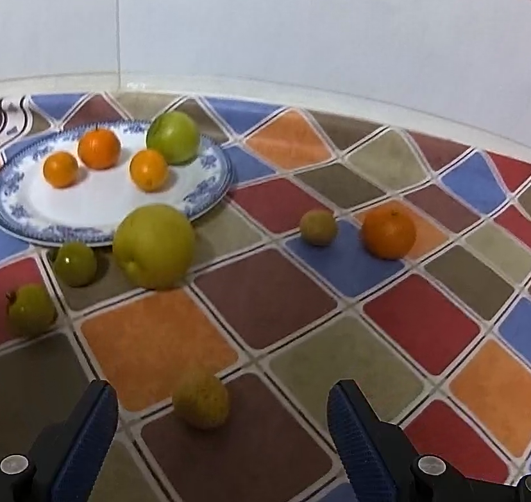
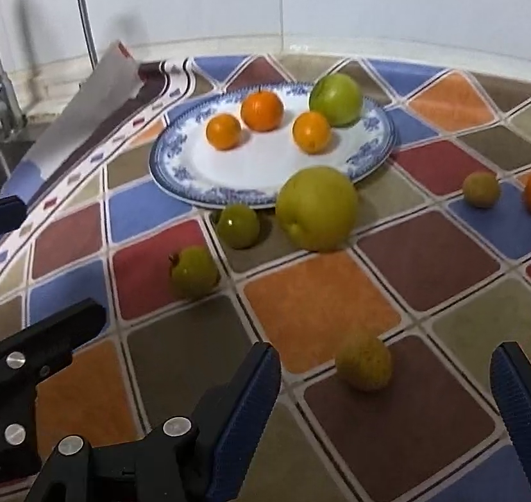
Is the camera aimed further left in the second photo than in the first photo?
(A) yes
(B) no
A
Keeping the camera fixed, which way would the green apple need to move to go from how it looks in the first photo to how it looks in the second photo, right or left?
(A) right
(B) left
A
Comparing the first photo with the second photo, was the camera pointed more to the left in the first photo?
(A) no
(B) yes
A
